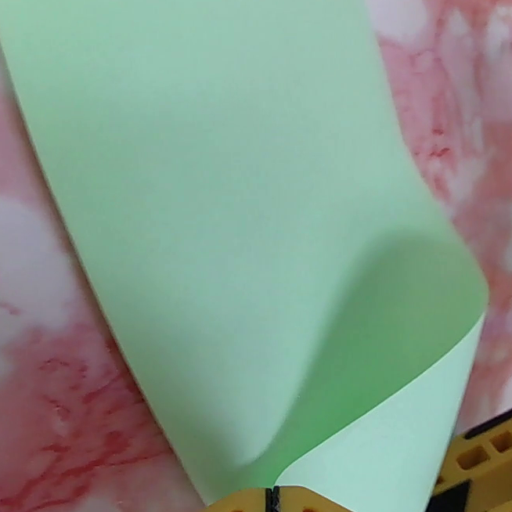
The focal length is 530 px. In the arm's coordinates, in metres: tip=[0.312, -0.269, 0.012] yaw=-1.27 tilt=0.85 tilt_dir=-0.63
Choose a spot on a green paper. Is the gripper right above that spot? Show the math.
Green paper: at (282, 280)
Going straight down, the gripper lands at: (224, 484)
Offset right in the image ~ 0.012 m
Offset up in the image ~ 0.040 m
Image right, in the arm's axes = (cos(yaw), sin(yaw)) = (cos(-1.27), sin(-1.27)) = (0.296, -0.955)
Image up, in the arm's axes = (-sin(yaw), cos(yaw)) = (0.955, 0.296)
Move = offset right * image right + offset up * image up = 0.012 * (0.296, -0.955) + 0.040 * (0.955, 0.296) = (0.042, 0.000) m
Goal = tip + move = (0.312, -0.269) + (0.042, 0.000) = (0.354, -0.269) m
Length of the move = sqrt(0.042**2 + 0.000**2) = 0.042 m
Lined up (within 0.02 m)? 0.042 >= 0.02, so no
